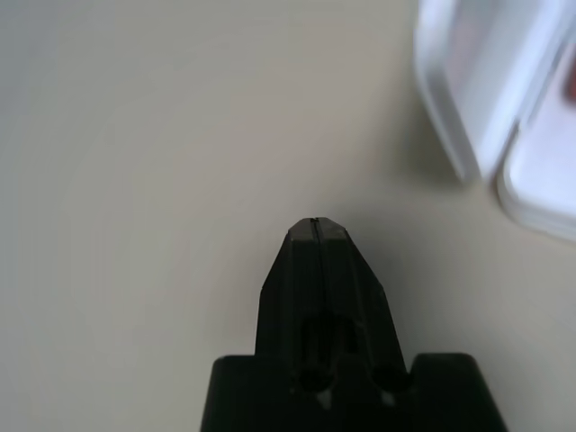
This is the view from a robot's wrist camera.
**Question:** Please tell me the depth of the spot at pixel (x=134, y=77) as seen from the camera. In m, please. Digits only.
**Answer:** 0.244

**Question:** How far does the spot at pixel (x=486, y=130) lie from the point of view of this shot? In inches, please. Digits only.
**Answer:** 5.3

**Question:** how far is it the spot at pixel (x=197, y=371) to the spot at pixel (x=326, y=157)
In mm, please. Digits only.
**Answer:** 125

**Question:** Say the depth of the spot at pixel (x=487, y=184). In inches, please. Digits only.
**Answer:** 5.8

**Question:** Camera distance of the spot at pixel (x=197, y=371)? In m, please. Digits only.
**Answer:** 0.177

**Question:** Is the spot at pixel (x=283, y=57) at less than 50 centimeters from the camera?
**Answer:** yes

